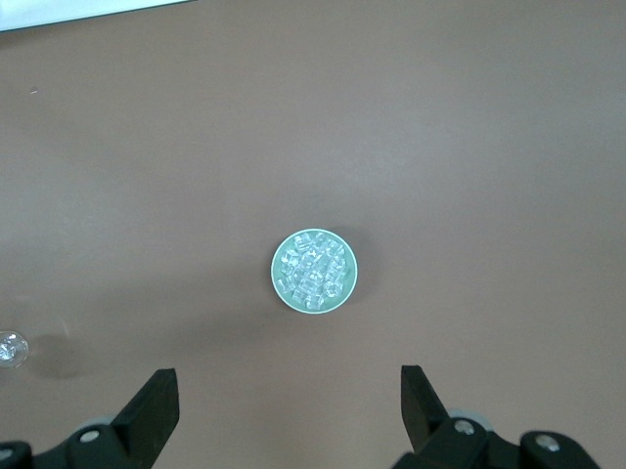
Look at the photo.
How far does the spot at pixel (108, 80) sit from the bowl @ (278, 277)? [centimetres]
Approximately 43.1 cm
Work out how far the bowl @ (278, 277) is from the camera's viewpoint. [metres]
Approximately 0.596 m
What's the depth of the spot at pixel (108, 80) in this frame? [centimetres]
Approximately 62.0 cm
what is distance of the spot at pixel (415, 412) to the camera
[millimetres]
Approximately 129 mm
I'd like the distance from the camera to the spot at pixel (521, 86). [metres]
Approximately 0.605 m
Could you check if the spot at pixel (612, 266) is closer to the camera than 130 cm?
Yes
